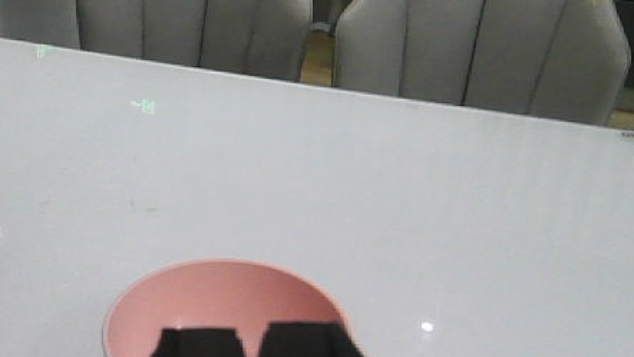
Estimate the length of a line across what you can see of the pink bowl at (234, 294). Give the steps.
Actual size: about 13.1 cm
Edges: (104, 342), (326, 295)
Apparent size = sqrt((326 - 104)^2 + (342 - 295)^2) = 227 px
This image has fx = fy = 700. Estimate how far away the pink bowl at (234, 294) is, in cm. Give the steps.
Depth = focal length * actual size / apparent size = 700 * 13.1 / 227 = 40.4 cm
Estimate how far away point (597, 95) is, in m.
1.143
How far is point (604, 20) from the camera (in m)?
1.136
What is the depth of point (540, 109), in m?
1.230
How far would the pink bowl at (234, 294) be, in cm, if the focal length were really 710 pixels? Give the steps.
Depth = focal length * actual size / apparent size = 710 * 13.1 / 227 = 41.0 cm
